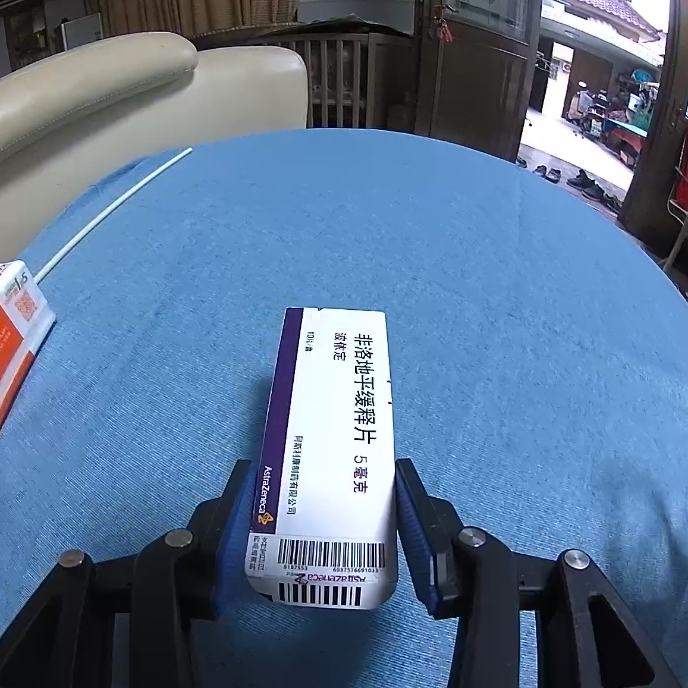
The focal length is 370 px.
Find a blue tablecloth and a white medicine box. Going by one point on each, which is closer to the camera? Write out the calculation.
Blue tablecloth: pixel (499, 323), depth ≈ 24.3 cm
White medicine box: pixel (333, 443), depth ≈ 12.1 cm
Depths: 12.1 < 24.3
Answer: white medicine box
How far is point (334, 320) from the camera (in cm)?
15.8
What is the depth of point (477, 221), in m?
0.337
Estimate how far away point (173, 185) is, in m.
0.412
